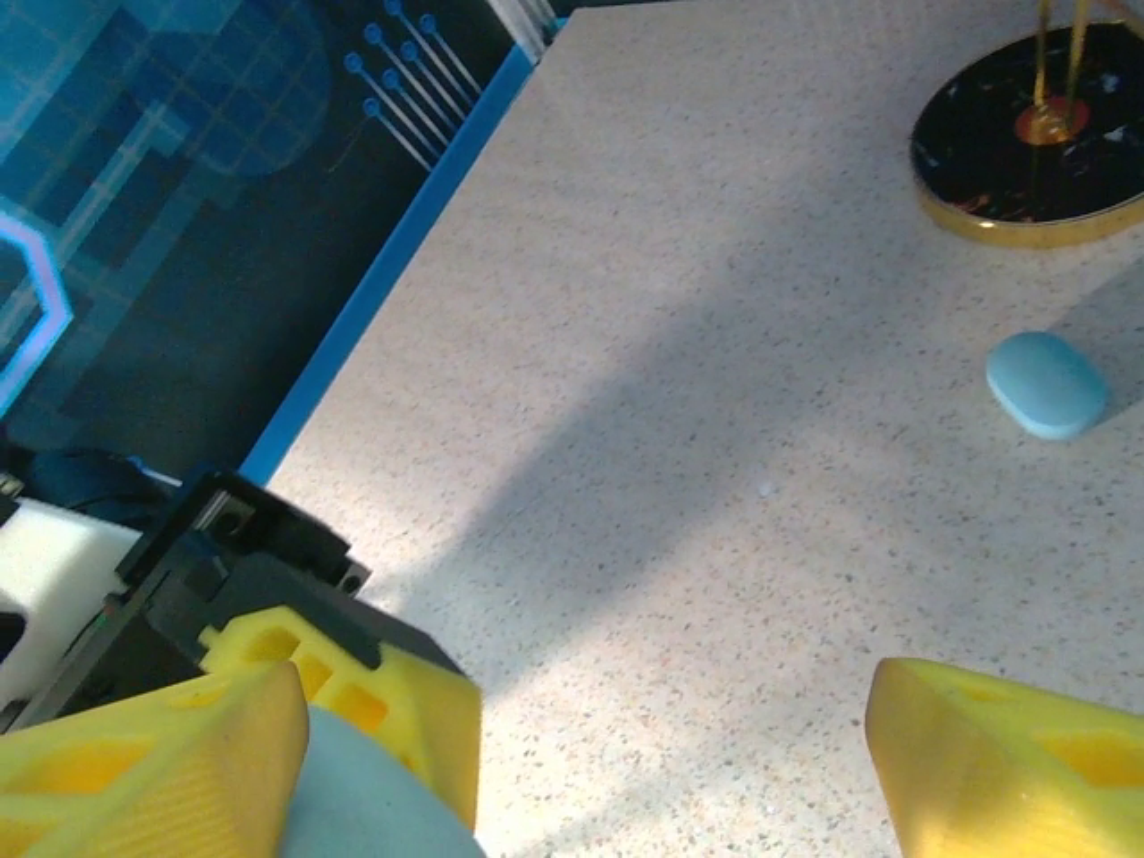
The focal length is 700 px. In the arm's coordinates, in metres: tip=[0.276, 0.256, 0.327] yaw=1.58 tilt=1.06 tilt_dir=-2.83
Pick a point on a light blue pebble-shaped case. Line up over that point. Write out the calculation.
Light blue pebble-shaped case: pixel (1043, 379)
Going straight down, the gripper lands at: (898, 795)
Gap right in the picture ≈ 0.113 m
Gap up in the picture ≈ 0.182 m
Picture right, in the arm's axes = (cos(yaw), sin(yaw)) = (cos(1.58), sin(1.58)) = (-0.009, 1.000)
Picture up, in the arm's axes = (-sin(yaw), cos(yaw)) = (-1.000, -0.009)
Move = gap right * picture right + gap up * picture up = 0.113 * (-0.009, 1.000) + 0.182 * (-1.000, -0.009) = (-0.183, 0.111) m
Goal = tip + move = (0.276, 0.256) + (-0.183, 0.111) = (0.093, 0.367) m
Length of the move = sqrt((-0.183)^2 + 0.111^2) = 0.214 m
Lined up before the move (within 0.02 m)? 0.214 >= 0.02, so no
